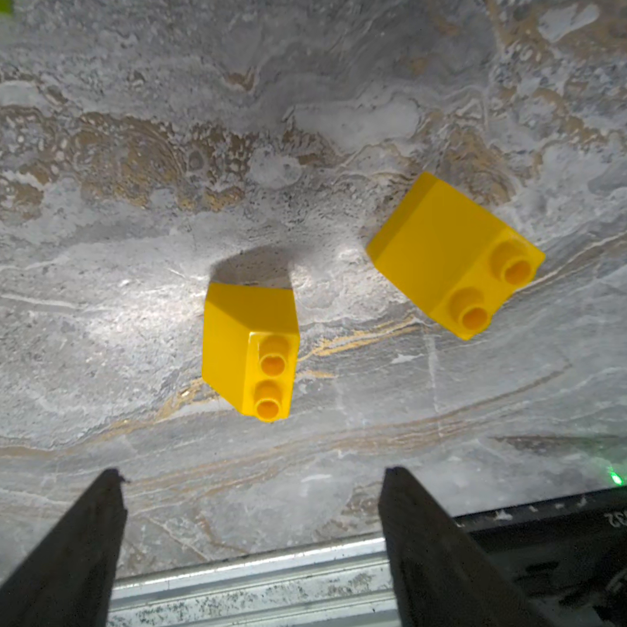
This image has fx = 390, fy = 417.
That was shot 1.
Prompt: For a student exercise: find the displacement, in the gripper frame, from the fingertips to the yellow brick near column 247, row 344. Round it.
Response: left: 0 centimetres, then up: 1 centimetre, then forward: 4 centimetres

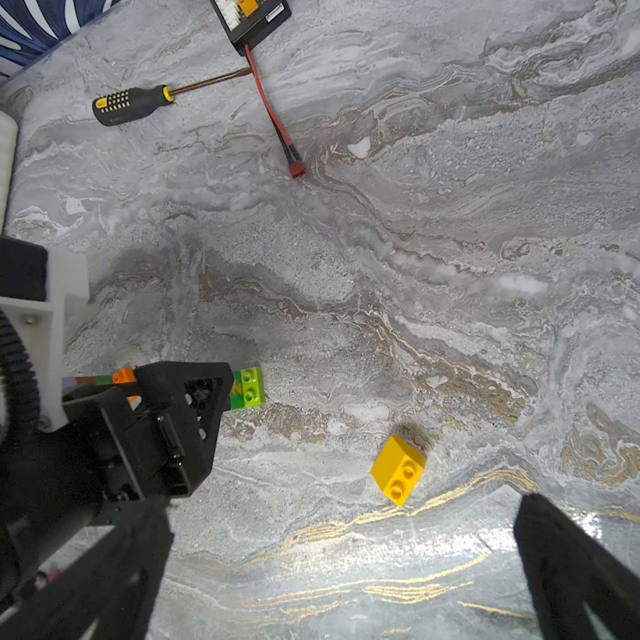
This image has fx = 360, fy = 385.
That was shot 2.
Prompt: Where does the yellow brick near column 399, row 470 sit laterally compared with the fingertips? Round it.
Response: right: 4 centimetres

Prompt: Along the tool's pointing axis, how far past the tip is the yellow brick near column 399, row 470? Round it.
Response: 12 centimetres

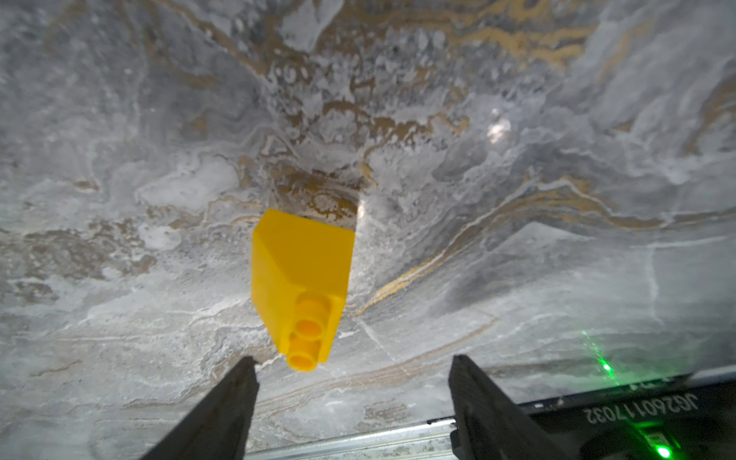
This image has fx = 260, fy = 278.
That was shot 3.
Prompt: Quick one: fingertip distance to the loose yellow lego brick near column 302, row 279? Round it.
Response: 5 centimetres

